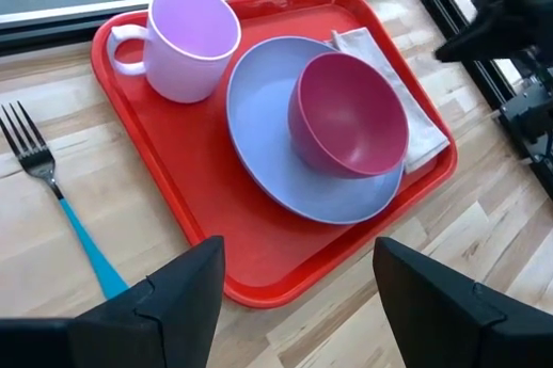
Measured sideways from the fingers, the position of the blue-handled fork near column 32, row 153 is 23.0 cm left.
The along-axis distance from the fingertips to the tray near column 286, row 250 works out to 25.0 cm.
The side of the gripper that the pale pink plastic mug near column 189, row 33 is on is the left.
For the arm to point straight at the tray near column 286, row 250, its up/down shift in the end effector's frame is 13.7 cm down.
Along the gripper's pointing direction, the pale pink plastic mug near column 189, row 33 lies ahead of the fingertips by 30.9 cm.
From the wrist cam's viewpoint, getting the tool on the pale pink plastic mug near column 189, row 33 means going up.
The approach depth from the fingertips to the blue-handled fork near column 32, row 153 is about 20.8 cm.
